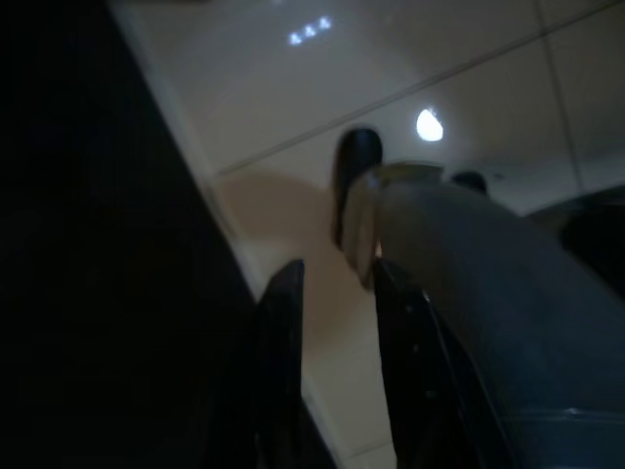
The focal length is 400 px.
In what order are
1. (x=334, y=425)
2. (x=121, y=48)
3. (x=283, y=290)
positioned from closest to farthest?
(x=283, y=290)
(x=121, y=48)
(x=334, y=425)

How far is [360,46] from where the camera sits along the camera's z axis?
0.585 meters

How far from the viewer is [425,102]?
605mm

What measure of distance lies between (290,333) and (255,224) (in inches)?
22.34

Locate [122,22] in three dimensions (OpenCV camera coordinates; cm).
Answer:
(-27.6, -30.2, 56.6)

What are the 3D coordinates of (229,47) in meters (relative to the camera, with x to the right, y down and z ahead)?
(-0.127, -0.273, 0.580)

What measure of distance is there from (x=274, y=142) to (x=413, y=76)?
0.231 metres

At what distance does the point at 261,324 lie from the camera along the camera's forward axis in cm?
8.0

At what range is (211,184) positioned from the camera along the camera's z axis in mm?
623

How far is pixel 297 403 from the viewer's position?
0.074 meters

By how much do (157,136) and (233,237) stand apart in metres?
0.192

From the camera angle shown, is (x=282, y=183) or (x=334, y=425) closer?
(x=282, y=183)

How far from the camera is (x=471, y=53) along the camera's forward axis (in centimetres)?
59.0

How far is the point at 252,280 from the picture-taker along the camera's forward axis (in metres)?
0.653

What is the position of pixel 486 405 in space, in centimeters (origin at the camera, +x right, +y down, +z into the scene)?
(2.8, 2.9, 6.6)

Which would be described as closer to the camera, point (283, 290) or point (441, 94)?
point (283, 290)

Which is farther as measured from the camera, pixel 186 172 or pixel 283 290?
pixel 186 172

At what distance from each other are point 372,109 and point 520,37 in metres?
0.241

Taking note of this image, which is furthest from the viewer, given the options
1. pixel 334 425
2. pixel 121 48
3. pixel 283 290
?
pixel 334 425

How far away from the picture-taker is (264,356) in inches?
2.91

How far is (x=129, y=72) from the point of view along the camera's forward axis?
22.79 inches

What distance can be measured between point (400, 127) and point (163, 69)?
0.364 metres

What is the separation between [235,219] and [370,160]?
0.756ft
